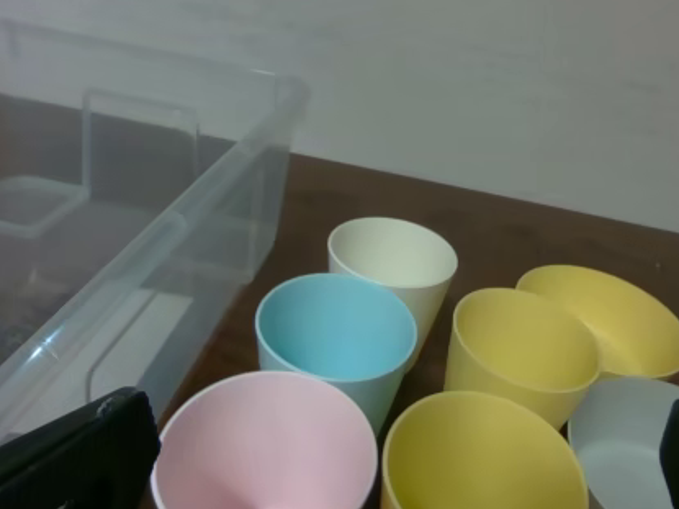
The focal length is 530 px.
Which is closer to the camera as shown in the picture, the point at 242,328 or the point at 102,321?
the point at 102,321

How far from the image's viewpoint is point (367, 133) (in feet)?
1.96

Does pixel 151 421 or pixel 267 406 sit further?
pixel 267 406

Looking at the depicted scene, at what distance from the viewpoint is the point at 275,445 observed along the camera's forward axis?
238mm

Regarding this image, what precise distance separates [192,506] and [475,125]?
468 millimetres

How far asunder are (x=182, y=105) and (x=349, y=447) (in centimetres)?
31.3

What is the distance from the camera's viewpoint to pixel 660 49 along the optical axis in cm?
48.1

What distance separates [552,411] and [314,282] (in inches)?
5.19

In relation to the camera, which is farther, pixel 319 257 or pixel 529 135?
pixel 529 135

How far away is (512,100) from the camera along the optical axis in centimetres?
54.0

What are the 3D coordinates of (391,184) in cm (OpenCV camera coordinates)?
(6.0, -7.8, 58.8)

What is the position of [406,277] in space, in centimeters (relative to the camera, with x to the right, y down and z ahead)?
(4.6, 1.5, 35.3)

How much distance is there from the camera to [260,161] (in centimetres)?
31.6

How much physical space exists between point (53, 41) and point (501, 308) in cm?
38.5

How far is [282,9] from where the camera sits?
0.55 m

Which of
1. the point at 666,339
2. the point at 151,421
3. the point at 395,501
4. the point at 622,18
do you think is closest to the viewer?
the point at 151,421

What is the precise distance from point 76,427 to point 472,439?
184mm

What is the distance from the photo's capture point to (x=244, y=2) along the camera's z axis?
1.820 ft

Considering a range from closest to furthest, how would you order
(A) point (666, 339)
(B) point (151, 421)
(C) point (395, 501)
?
1. (B) point (151, 421)
2. (C) point (395, 501)
3. (A) point (666, 339)

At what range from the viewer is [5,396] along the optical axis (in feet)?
0.48

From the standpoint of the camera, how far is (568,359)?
28.0 centimetres

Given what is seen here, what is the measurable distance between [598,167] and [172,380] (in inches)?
18.80

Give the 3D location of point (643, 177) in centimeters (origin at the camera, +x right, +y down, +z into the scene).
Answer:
(33.5, -8.5, 54.7)
